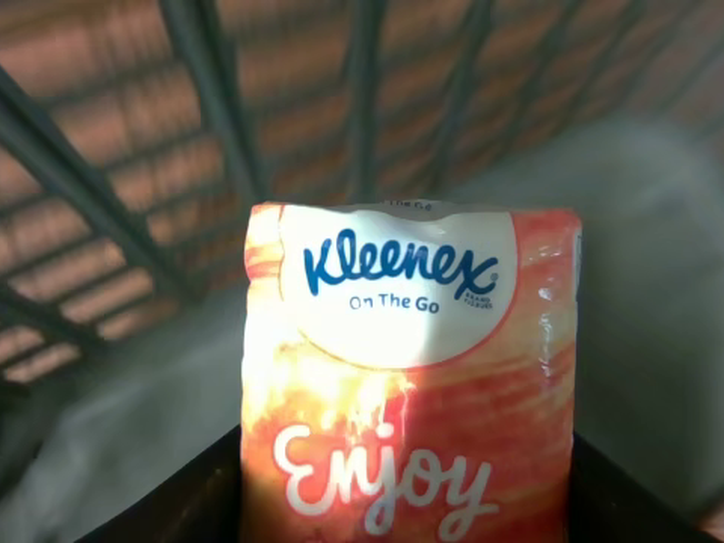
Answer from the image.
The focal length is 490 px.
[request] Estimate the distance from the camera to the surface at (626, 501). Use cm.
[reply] 6.0
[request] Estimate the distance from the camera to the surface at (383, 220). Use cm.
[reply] 7.5
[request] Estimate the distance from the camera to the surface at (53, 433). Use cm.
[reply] 19.4
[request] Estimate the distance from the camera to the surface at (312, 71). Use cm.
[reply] 12.0
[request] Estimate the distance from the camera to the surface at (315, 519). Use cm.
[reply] 7.2
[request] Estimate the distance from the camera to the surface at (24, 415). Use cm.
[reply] 19.0
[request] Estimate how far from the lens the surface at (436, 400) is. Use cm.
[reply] 7.1
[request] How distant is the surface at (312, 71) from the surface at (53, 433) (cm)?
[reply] 17.0
